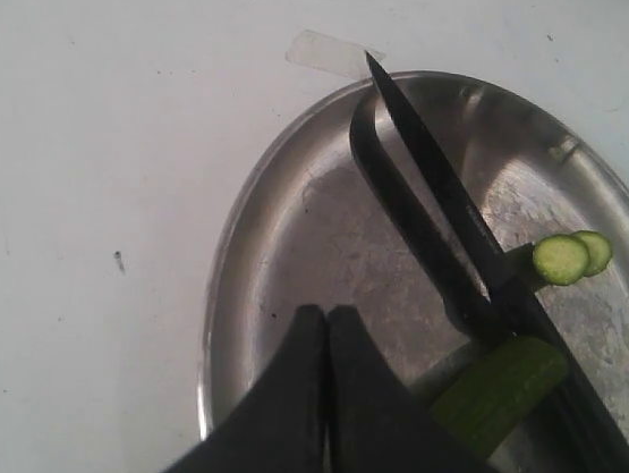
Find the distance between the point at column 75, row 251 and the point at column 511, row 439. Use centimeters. Approximately 18.1 centimeters.
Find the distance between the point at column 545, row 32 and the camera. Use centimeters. Its depth is about 33.2 centimeters.
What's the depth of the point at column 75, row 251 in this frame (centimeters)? It's 17.8 centimeters away.
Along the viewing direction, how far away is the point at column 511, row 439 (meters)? About 0.232 meters.
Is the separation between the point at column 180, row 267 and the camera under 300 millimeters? Yep.
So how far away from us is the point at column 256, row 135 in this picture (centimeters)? Estimated at 22.0 centimeters.
